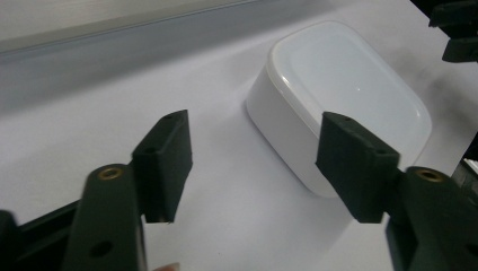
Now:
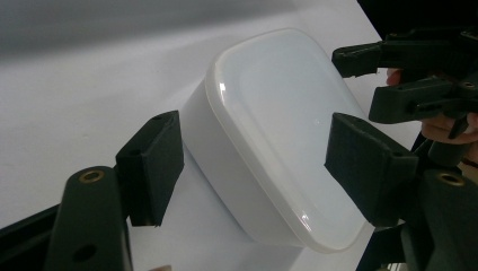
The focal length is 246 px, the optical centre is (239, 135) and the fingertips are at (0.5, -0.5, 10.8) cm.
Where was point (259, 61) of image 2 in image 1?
[305, 47]
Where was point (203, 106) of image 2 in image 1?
[265, 83]
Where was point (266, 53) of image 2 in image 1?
[310, 41]
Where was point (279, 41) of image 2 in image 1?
[320, 31]
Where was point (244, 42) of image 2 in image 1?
[292, 34]
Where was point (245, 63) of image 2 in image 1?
[294, 50]
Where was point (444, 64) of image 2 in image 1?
out of view
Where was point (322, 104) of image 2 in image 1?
[363, 76]
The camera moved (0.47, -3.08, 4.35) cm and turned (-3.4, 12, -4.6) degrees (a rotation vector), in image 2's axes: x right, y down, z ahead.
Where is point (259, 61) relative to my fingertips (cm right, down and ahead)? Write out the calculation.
Match in image 1: (305, 47)
Lens distortion: small
Without the rotation = (305, 47) rotated by (3.4, -12, 4.6) degrees = (260, 37)
Disparity in y = 37 - 61 = -24 px
Pixels from centre = 37 - 135 = -98 px
Depth = (focal length · move down - pixels from centre · move ahead) / disparity = (246 · (-3.08) - (-98) · 4.35) / (-24) = (-757.68 - (-426.3)) / (-24) = -331.38 / (-24) = 13.8 cm
Right of the camera = (x - centre x) · depth / focal length = (259 - 239) · 13.8 / 246 = 1.1 cm
Down from the camera = (y - centre y) · depth / focal length = (61 - 135) · 13.8 / 246 = -4.2 cm
From the fingertips = (right, down, depth) - fingertips = (1.1, -4.2, 13.8) - (0.5, -0.5, 10.8) = (0.6, -3.7, 3.0) cm
Would closing now pinch that exact spot? no
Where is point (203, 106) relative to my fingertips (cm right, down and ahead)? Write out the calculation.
Match in image 1: (265, 83)
Lens distortion: small
Without the rotation = (265, 83) rotated by (3.4, -12, 4.6) degrees = (218, 68)
Disparity in y = 68 - 106 = -38 px
Pixels from centre = 68 - 135 = -67 px
Depth = (focal length · move down - pixels from centre · move ahead) / disparity = (246 · (-3.08) - (-67) · 4.35) / (-38) = (-757.68 - (-291.45)) / (-38) = -466.23 / (-38) = 12.3 cm
Right of the camera = (x - centre x) · depth / focal length = (203 - 239) · 12.3 / 246 = -1.8 cm
Down from the camera = (y - centre y) · depth / focal length = (106 - 135) · 12.3 / 246 = -1.5 cm
From the fingertips = (right, down, depth) - fingertips = (-1.8, -1.5, 12.3) - (0.5, -0.5, 10.8) = (-2.3, -1.0, 1.5) cm
Would closing now pinch that exact spot? no
